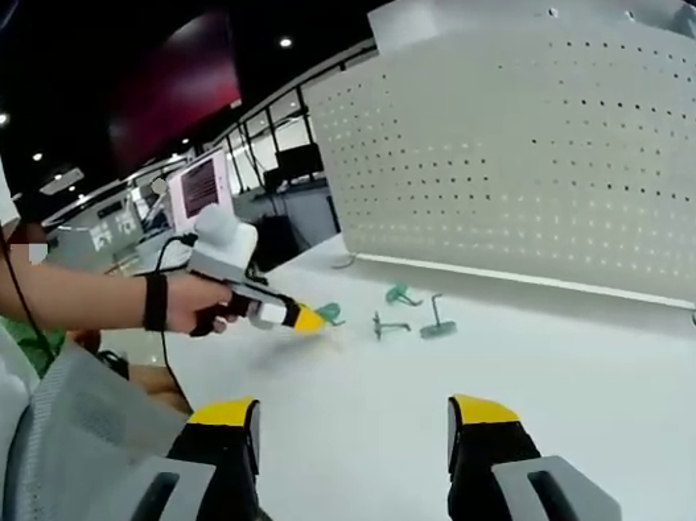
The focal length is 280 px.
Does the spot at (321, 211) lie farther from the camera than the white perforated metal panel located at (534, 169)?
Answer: yes
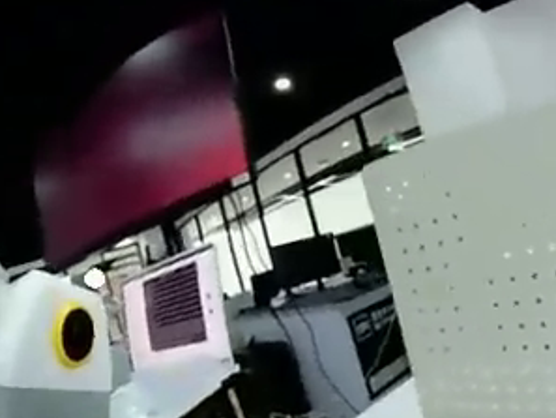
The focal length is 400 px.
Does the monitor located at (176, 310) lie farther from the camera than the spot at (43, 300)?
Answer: yes
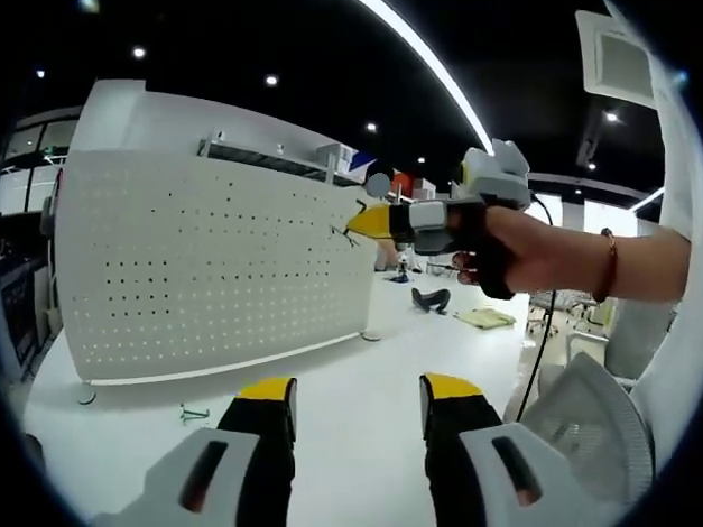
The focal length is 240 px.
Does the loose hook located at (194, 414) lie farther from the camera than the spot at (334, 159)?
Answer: no
